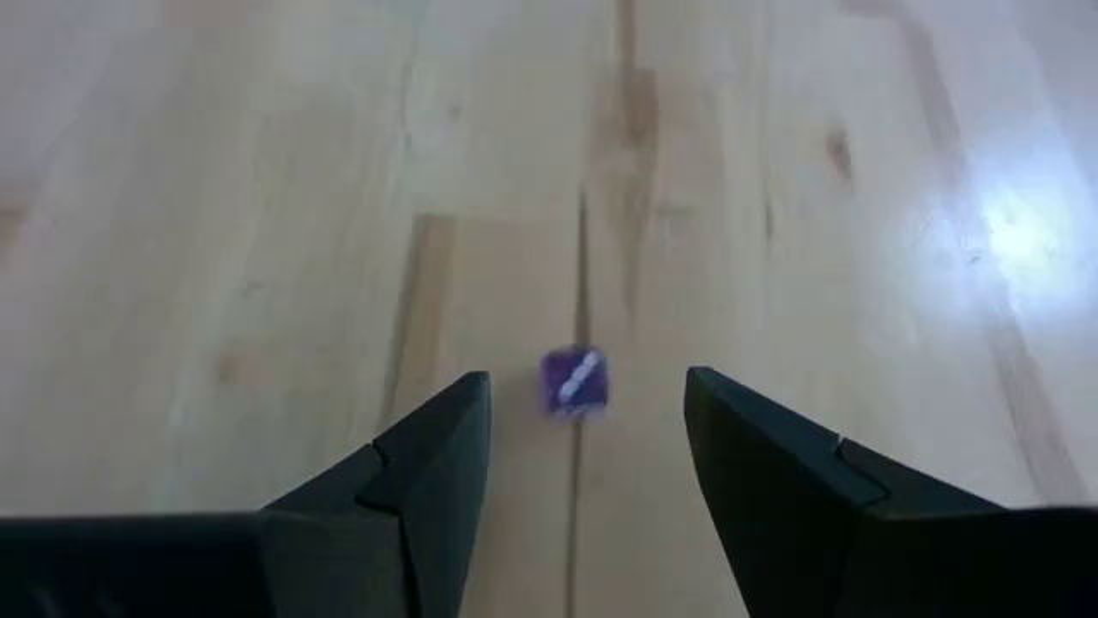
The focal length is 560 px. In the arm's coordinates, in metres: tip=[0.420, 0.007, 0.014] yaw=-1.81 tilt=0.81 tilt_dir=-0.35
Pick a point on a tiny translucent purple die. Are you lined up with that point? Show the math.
Tiny translucent purple die: at (573, 366)
Spot straight below the gripper: (581, 426)
Offset right in the image ≈ -0.003 m
Offset up in the image ≈ 0.012 m
Image right, in the arm's axes = (cos(yaw), sin(yaw)) = (cos(-1.81), sin(-1.81)) = (-0.237, -0.972)
Image up, in the arm's axes = (-sin(yaw), cos(yaw)) = (0.972, -0.237)
Move = offset right × image right + offset up × image up = -0.003 × (-0.237, -0.972) + 0.012 × (0.972, -0.237) = (0.012, 0.000) m
Target = tip + move = (0.420, 0.007) + (0.012, 0.000) = (0.432, 0.007) m
Length of the move = √(0.012² + 0.000²) = 0.012 m
Lined up (within 0.02 m)? 0.012 < 0.02, so yes
